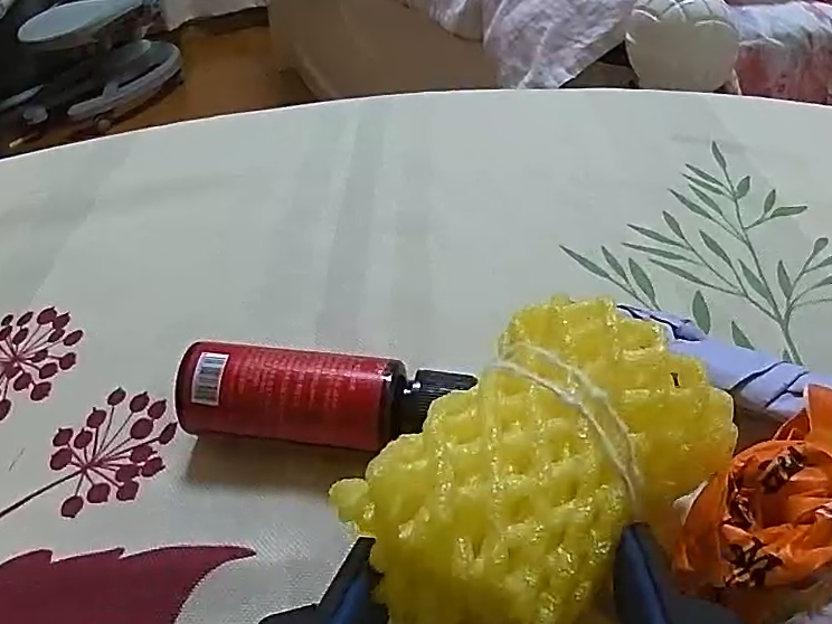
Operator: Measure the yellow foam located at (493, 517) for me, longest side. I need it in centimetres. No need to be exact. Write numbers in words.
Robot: seven centimetres
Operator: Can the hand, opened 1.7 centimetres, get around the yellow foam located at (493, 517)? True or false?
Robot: false
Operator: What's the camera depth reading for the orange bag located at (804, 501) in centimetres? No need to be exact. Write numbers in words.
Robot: eleven centimetres
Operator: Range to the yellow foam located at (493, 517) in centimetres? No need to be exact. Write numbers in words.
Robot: ten centimetres
